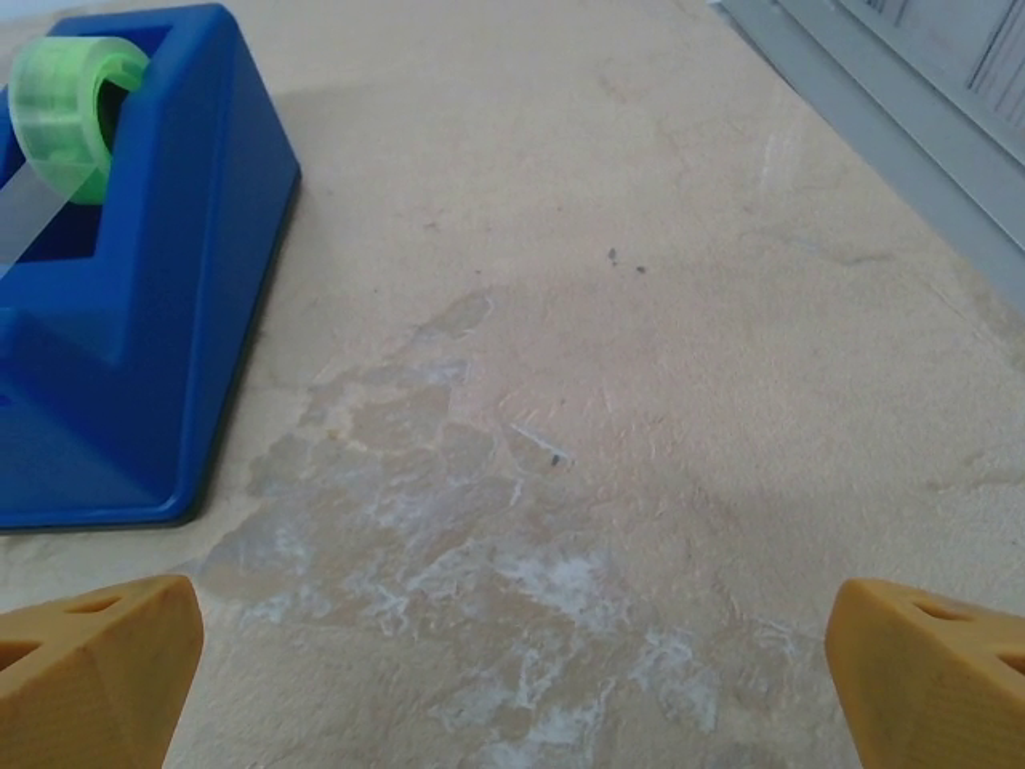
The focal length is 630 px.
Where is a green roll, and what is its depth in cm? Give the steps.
Location: (69, 84)
Edge pixels: (43, 180), (89, 37)
Apparent size = √((89 − 43)² + (180 − 37)²) = 150 px
Real size ≈ 3.9 cm
Depth = focal length × real size ÷ apparent size = 630 × 3.9 ÷ 150 = 16.4 cm
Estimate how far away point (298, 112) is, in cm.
28.3
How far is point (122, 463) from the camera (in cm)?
14.4
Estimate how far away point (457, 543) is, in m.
0.157
